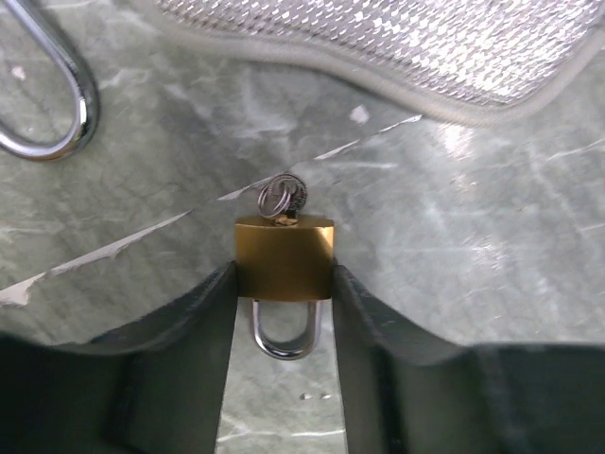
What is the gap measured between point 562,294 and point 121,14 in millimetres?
201

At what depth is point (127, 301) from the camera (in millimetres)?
158

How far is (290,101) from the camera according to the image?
131 mm

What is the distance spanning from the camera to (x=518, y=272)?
0.499 ft

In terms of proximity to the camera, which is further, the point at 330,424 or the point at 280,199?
the point at 330,424

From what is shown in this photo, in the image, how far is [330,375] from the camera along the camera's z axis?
0.556 ft

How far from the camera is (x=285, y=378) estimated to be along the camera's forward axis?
0.558 feet

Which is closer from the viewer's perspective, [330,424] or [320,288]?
[320,288]

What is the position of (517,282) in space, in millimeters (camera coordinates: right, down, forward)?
(90, 22, 154)

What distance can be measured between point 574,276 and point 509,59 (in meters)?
0.096

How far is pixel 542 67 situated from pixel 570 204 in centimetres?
5.8

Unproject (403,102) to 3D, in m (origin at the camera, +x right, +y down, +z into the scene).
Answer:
(0.034, -0.042, 0.122)

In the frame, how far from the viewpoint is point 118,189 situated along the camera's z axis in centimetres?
14.2

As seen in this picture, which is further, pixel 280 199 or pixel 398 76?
pixel 280 199

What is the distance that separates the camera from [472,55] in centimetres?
11.3

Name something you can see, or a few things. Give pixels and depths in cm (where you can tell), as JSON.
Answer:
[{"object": "larger shackle", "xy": [66, 105], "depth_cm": 13.2}, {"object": "grey marbled desk", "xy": [454, 237], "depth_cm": 14.7}, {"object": "small brass padlock", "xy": [285, 256], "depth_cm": 13.7}, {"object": "key ring", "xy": [285, 198]}, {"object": "silver mesh pouch", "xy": [378, 39]}]

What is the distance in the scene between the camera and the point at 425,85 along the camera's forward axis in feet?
0.384

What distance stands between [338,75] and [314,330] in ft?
0.339
